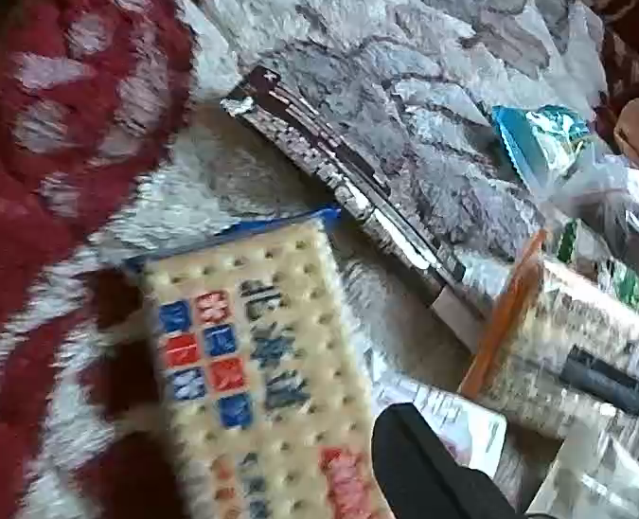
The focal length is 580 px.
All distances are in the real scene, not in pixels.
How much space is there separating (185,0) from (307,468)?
19.7 cm

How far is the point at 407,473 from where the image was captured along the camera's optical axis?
10.2 cm

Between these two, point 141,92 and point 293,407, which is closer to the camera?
point 293,407

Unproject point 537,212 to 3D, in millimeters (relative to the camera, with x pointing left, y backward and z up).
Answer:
(-99, -248, 20)

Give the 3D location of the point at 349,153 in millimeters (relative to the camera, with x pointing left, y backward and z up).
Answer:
(-11, -198, 36)

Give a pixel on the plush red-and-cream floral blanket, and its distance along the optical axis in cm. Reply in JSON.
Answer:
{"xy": [80, 143], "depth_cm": 18.5}

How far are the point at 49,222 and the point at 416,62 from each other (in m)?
0.188

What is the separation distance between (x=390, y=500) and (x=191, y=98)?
0.152 m

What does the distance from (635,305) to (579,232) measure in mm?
45

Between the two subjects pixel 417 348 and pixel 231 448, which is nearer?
pixel 231 448

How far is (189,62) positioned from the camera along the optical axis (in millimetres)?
219

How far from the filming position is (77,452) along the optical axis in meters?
0.153

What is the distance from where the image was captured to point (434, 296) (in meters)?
0.206

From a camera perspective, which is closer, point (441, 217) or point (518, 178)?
point (441, 217)

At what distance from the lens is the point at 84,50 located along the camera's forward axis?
208 mm

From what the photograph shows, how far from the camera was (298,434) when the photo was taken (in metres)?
0.151

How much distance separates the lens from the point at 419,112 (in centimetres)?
25.8

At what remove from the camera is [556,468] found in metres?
0.205
